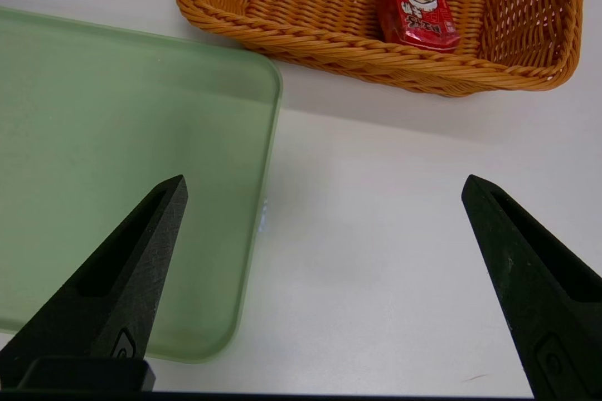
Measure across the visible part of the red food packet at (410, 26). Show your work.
Real size ~ 5.8 cm
Opposite edges: (380, 26), (455, 26)
Apparent size = 455 - 380 = 75 px
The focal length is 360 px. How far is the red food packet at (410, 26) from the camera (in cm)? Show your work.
Depth = focal length * real size / apparent size = 360 * 5.8 / 75 = 27.8 cm
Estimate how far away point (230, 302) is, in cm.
29.4
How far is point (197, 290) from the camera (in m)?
0.29
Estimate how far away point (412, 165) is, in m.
0.33
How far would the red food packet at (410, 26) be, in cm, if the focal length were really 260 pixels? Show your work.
Depth = focal length * real size / apparent size = 260 * 5.8 / 75 = 20.1 cm
